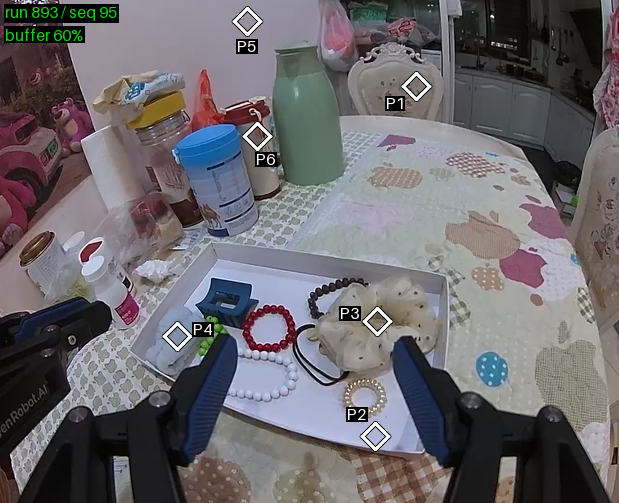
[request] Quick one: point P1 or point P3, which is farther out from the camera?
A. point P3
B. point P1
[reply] B
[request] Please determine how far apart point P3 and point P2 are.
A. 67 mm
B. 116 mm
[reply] B
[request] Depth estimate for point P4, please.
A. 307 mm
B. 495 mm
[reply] A
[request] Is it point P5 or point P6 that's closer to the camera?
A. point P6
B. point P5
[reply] A
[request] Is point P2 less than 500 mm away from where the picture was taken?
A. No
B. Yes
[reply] B
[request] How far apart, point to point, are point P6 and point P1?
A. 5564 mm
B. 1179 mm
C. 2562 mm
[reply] B
